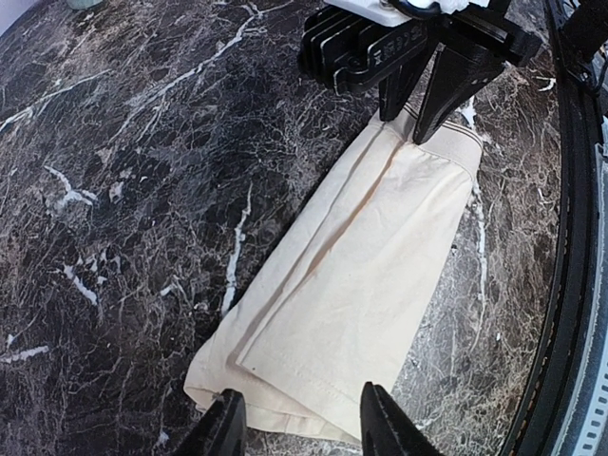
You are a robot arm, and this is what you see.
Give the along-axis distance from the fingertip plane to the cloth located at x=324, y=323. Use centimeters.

around 7.1 centimetres

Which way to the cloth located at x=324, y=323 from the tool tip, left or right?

right

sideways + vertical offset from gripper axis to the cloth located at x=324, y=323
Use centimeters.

right: 1.2 centimetres; down: 2.7 centimetres

